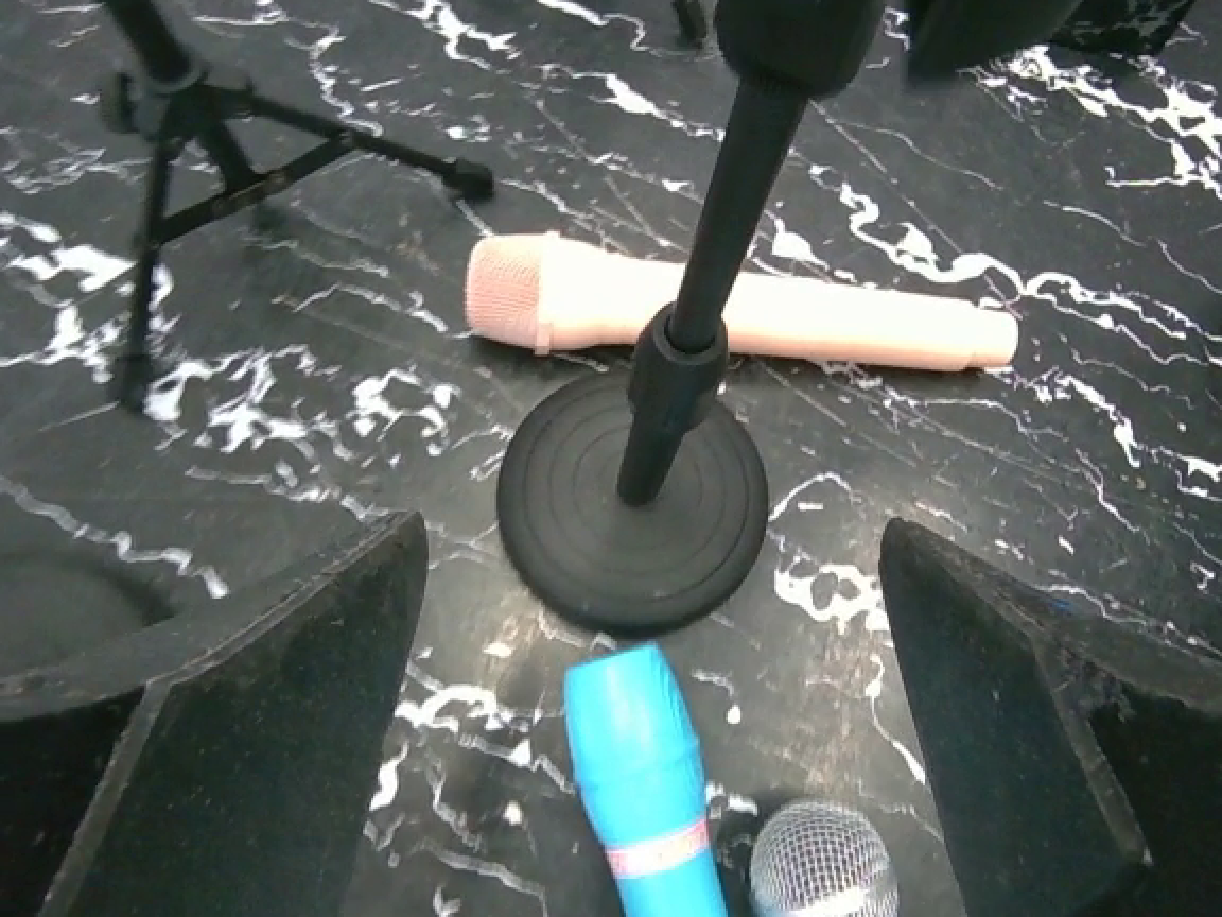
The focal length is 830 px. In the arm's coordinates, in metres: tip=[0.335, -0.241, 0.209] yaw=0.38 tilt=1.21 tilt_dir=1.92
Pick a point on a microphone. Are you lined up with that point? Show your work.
Microphone: pixel (544, 291)
Where the gripper would land if it went straight down: (610, 640)
Error right in the image ≈ -0.031 m
Error up in the image ≈ 0.128 m
Image right, in the arm's axes = (cos(yaw), sin(yaw)) = (cos(0.38), sin(0.38)) = (0.929, 0.371)
Image up, in the arm's axes = (-sin(yaw), cos(yaw)) = (-0.371, 0.929)
Move = error right × image right + error up × image up = -0.031 × (0.929, 0.371) + 0.128 × (-0.371, 0.929) = (-0.076, 0.107) m
New position = tip + move = (0.335, -0.241) + (-0.076, 0.107) = (0.259, -0.134) m
Distance to move = √((-0.076)² + 0.107²) = 0.131 m
Lined up (within 0.02 m)? 0.131 ≥ 0.02, so no
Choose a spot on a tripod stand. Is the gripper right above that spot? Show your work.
Tripod stand: pixel (181, 100)
Where the gripper would land if it went straight down: (610, 640)
Error right in the image ≈ -0.158 m
Error up in the image ≈ 0.172 m
Image right, in the arm's axes = (cos(yaw), sin(yaw)) = (cos(0.38), sin(0.38)) = (0.929, 0.371)
Image up, in the arm's axes = (-sin(yaw), cos(yaw)) = (-0.371, 0.929)
Move = error right × image right + error up × image up = -0.158 × (0.929, 0.371) + 0.172 × (-0.371, 0.929) = (-0.211, 0.101) m
New position = tip + move = (0.335, -0.241) + (-0.211, 0.101) = (0.124, -0.140) m
Distance to move = √((-0.211)² + 0.101²) = 0.234 m
Lined up (within 0.02 m)? 0.234 ≥ 0.02, so no
